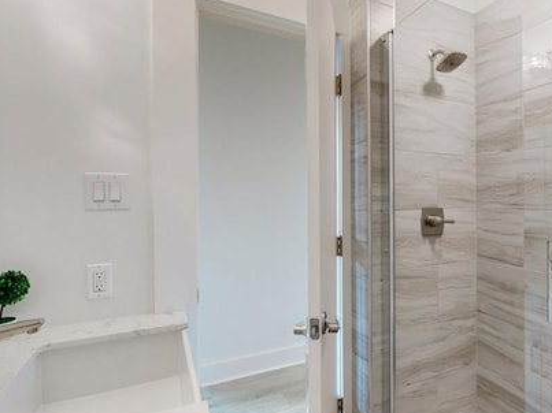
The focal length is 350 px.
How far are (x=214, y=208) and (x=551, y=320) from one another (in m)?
1.88

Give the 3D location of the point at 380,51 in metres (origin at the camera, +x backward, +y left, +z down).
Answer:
(-1.33, -0.41, -0.60)

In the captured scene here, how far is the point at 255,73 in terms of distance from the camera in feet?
8.15

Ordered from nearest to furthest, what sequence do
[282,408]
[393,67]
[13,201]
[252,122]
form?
1. [13,201]
2. [393,67]
3. [282,408]
4. [252,122]

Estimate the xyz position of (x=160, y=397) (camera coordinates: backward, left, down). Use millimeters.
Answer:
(-1046, 338, 563)

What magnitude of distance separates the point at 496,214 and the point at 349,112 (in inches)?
31.2

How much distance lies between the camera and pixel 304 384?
231 cm

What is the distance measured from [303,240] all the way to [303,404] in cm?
109

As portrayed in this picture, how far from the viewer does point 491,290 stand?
1.55 m

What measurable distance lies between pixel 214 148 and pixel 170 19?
1.17 metres

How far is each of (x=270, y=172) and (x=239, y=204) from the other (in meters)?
0.33

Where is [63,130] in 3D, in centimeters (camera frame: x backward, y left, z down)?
(-115, 70, -25)

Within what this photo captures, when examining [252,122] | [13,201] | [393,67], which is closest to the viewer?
[13,201]

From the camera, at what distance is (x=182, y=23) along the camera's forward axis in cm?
126

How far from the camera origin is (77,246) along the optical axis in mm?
1178

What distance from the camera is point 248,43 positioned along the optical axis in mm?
2439

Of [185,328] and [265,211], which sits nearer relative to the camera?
[185,328]

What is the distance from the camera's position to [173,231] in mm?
1269

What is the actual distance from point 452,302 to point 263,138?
161 cm

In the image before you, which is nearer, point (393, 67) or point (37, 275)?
point (37, 275)

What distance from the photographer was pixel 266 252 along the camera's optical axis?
257 centimetres

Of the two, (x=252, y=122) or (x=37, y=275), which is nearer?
(x=37, y=275)

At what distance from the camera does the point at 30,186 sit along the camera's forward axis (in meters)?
1.13
